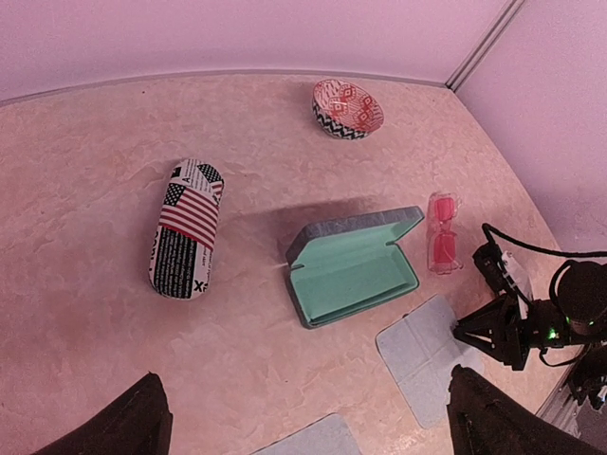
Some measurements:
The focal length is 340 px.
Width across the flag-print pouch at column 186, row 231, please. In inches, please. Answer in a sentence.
I'd put it at 2.3in.
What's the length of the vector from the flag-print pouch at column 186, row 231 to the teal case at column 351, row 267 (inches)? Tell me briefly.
Close to 7.7in.
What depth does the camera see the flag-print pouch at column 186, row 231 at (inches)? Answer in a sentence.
It's 12.2in away.
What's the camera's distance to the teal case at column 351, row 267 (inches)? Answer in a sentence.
It's about 15.6in away.
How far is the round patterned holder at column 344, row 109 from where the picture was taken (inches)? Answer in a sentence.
It's 21.0in away.
